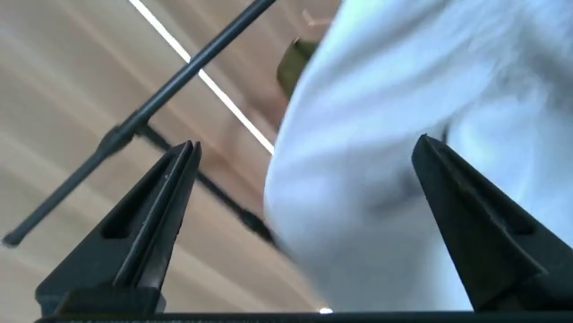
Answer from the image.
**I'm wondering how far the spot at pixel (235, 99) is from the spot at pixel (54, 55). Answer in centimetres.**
36.8 centimetres

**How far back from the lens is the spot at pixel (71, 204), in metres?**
0.711 metres

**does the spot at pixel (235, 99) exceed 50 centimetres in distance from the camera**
Yes

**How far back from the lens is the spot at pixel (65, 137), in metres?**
0.628 metres

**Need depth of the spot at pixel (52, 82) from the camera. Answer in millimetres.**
579 millimetres

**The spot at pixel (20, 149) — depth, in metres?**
0.612 metres

